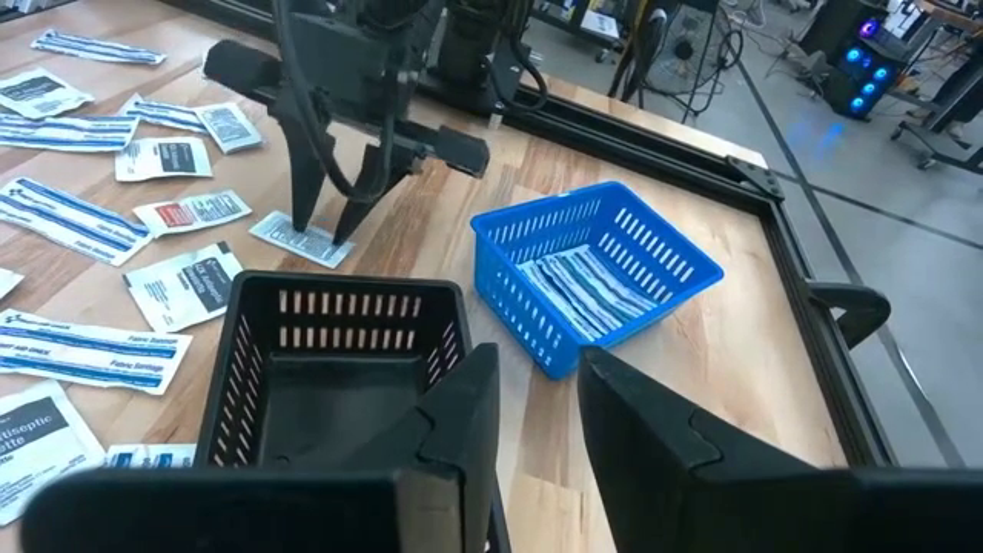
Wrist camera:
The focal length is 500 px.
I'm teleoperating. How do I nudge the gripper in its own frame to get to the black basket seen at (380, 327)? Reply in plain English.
Using the gripper's own axes, the move from the fingertips to the black basket seen at (380, 327) is 7.4 cm left, 6.9 cm down and 15.6 cm forward.
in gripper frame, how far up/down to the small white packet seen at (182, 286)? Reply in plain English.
The gripper's vertical error to the small white packet seen at (182, 286), expressed in its own frame, is 5.0 cm down.
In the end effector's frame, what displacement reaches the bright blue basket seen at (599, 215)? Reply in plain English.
The gripper should go 7.7 cm right, 4.1 cm down and 30.8 cm forward.
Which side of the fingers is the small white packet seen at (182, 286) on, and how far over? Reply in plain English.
19.2 cm left, more or less.
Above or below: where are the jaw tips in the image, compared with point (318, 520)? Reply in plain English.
In the image, the jaw tips are above point (318, 520).
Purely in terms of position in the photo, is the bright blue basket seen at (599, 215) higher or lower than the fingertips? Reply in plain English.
The bright blue basket seen at (599, 215) is higher in the photo.
